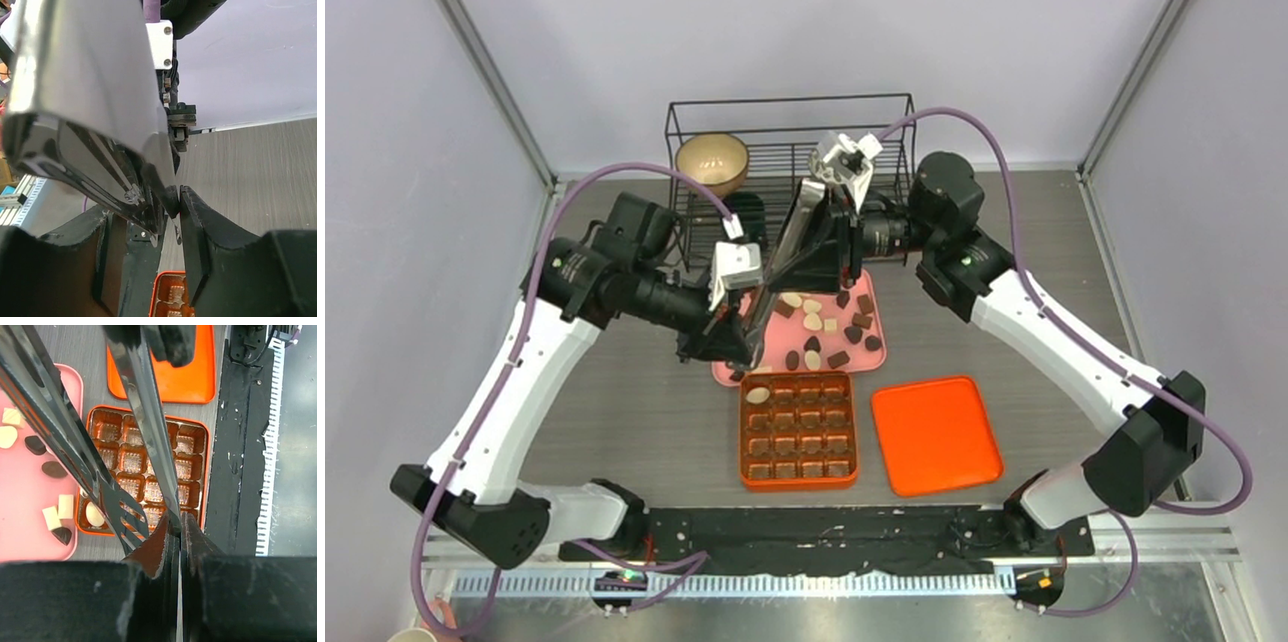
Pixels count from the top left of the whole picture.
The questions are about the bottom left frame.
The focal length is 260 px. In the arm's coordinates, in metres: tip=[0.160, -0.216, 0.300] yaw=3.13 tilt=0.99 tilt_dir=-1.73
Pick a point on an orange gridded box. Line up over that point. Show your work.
Orange gridded box: at (185, 466)
Where the gripper would land: (142, 512)
Offset right in the image ≈ 0.070 m
Offset up in the image ≈ 0.078 m
Image right, in the arm's axes = (cos(yaw), sin(yaw)) = (cos(3.13), sin(3.13)) = (-1.000, 0.012)
Image up, in the arm's axes = (-sin(yaw), cos(yaw)) = (-0.012, -1.000)
Move = offset right · image right + offset up · image up = 0.070 · (-1.000, 0.012) + 0.078 · (-0.012, -1.000) = (-0.071, -0.077) m
Goal = tip + move = (0.160, -0.216) + (-0.071, -0.077) = (0.089, -0.293) m
Length of the move = √((-0.071)² + (-0.077)²) = 0.105 m
Lined up to begin with (within 0.02 m)? 0.105 ≥ 0.02, so no
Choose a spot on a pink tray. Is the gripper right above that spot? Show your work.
Pink tray: at (12, 483)
Where the gripper would land: (142, 512)
Offset right in the image ≈ -0.192 m
Offset up in the image ≈ 0.042 m
Image right, in the arm's axes = (cos(yaw), sin(yaw)) = (cos(3.13), sin(3.13)) = (-1.000, 0.012)
Image up, in the arm's axes = (-sin(yaw), cos(yaw)) = (-0.012, -1.000)
Move = offset right · image right + offset up · image up = -0.192 · (-1.000, 0.012) + 0.042 · (-0.012, -1.000) = (0.191, -0.044) m
Goal = tip + move = (0.160, -0.216) + (0.191, -0.044) = (0.351, -0.260) m
Length of the move = √(0.191² + (-0.044)²) = 0.196 m
Lined up (within 0.02 m)? 0.196 ≥ 0.02, so no
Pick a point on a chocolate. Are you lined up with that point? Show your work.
Chocolate: at (4, 436)
Where the gripper would land: (142, 512)
Offset right in the image ≈ -0.199 m
Offset up in the image ≈ 0.107 m
Image right, in the arm's axes = (cos(yaw), sin(yaw)) = (cos(3.13), sin(3.13)) = (-1.000, 0.012)
Image up, in the arm's axes = (-sin(yaw), cos(yaw)) = (-0.012, -1.000)
Move = offset right · image right + offset up · image up = -0.199 · (-1.000, 0.012) + 0.107 · (-0.012, -1.000) = (0.198, -0.109) m
Goal = tip + move = (0.160, -0.216) + (0.198, -0.109) = (0.358, -0.325) m
Length of the move = √(0.198² + (-0.109)²) = 0.226 m
Lined up (within 0.02 m)? 0.226 ≥ 0.02, so no
